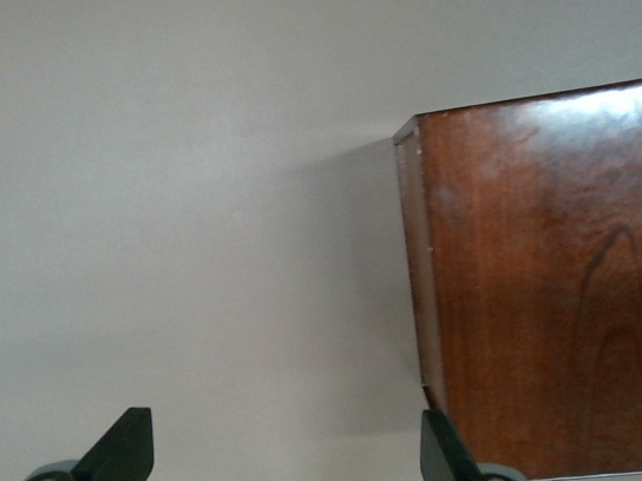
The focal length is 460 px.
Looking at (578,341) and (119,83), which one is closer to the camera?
(578,341)

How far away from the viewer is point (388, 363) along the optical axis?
626mm

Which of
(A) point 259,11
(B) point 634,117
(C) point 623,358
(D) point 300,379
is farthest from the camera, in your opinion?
(D) point 300,379

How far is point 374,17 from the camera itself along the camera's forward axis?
22.48 inches

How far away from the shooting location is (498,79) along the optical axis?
57.1 centimetres

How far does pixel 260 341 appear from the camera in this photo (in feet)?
2.085

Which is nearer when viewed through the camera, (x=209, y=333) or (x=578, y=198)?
(x=578, y=198)

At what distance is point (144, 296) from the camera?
0.639m

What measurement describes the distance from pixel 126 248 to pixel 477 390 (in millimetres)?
484

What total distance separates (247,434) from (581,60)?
0.662m

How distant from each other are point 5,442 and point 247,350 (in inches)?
16.54

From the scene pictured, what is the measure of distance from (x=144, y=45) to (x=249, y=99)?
153 millimetres

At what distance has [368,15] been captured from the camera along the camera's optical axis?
1.875ft

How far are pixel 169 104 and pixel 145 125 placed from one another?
0.043m

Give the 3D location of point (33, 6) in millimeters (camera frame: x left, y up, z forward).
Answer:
(372, 303, 597)

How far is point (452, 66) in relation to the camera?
1.878ft

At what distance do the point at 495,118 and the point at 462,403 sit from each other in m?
0.249

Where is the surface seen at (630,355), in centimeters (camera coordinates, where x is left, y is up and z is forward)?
(-26.8, -10.0, 39.1)

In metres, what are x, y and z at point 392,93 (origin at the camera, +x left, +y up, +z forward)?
(-0.089, 0.183, 0.581)

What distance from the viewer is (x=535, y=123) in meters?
0.372

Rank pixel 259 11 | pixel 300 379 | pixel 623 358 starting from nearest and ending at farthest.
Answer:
pixel 623 358, pixel 259 11, pixel 300 379

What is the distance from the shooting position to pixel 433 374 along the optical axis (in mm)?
479

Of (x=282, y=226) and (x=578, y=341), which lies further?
(x=282, y=226)
